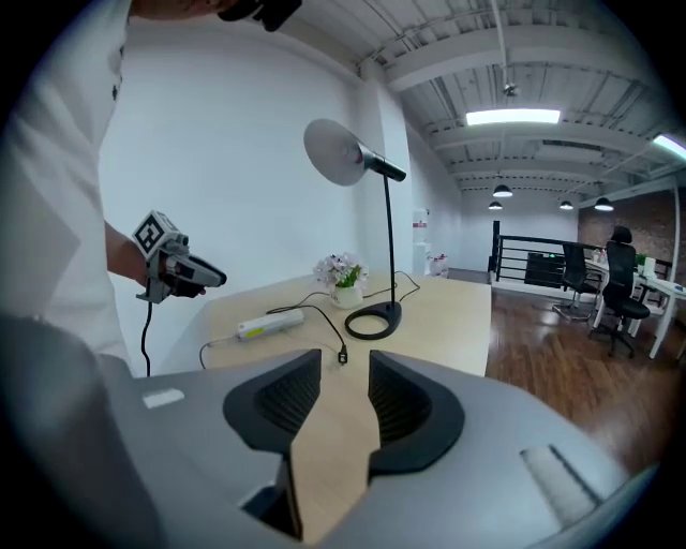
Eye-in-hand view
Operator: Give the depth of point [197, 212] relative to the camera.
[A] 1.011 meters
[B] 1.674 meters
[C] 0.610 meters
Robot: [C]
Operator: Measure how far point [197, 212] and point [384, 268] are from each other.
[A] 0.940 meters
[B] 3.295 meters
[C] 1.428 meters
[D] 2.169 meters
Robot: [C]
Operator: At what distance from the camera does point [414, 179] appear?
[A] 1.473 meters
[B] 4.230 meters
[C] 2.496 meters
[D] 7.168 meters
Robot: [C]
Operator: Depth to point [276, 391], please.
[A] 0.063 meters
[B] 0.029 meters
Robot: [A]
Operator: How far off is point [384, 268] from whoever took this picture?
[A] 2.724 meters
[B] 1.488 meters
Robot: [B]
